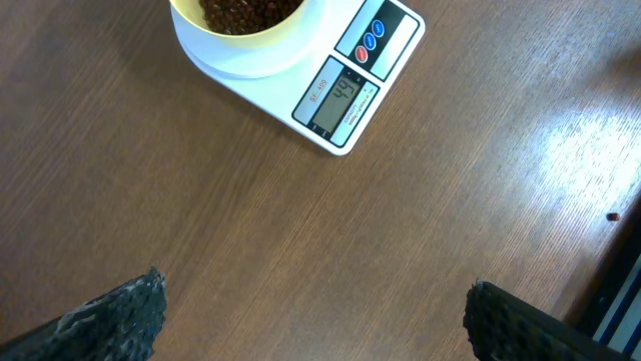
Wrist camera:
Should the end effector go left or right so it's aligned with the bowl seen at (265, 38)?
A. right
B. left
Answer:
B. left
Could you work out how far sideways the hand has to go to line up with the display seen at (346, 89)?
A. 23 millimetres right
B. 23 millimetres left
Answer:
A. 23 millimetres right
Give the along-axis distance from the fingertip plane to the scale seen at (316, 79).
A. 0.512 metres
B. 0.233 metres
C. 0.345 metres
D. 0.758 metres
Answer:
B. 0.233 metres
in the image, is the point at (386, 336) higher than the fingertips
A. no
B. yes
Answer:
A. no
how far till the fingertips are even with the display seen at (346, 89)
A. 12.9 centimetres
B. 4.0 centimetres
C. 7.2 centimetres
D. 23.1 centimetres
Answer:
D. 23.1 centimetres
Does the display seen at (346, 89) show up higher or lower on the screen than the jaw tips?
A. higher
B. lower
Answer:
A. higher
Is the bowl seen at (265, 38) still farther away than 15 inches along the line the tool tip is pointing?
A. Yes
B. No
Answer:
B. No
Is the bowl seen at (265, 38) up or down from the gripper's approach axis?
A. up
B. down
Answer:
A. up
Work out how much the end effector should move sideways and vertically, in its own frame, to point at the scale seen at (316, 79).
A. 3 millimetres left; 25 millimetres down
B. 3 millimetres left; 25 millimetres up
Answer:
B. 3 millimetres left; 25 millimetres up
